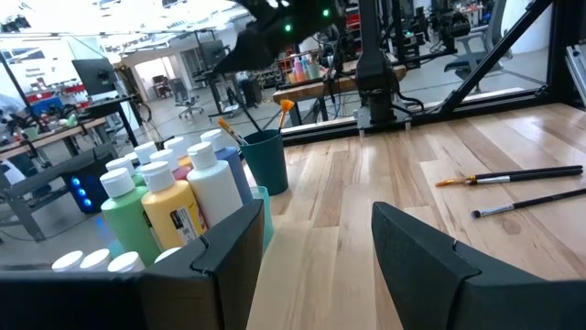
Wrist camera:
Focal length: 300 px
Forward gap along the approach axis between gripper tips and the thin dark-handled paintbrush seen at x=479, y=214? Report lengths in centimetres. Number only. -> 19
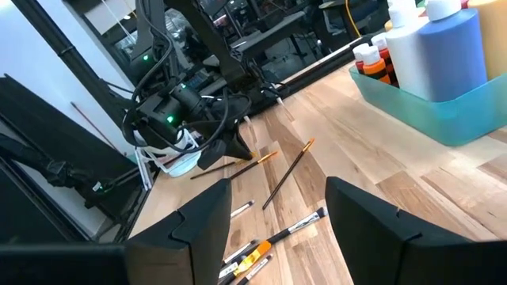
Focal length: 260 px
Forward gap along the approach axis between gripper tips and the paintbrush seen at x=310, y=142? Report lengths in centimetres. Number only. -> 35
